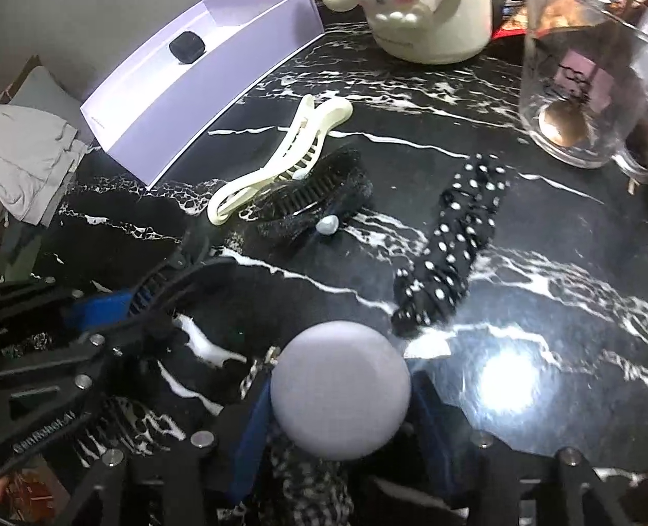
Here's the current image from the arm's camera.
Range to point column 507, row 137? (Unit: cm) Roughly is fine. Approx. 17 centimeters
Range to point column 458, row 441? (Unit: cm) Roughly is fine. Approx. 7 centimeters
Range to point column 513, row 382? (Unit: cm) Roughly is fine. Approx. 12 centimeters
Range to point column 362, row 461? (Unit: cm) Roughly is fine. Approx. 13 centimeters
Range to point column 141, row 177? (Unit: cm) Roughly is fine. Approx. 23 centimeters
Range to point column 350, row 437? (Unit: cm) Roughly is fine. Approx. 9 centimeters
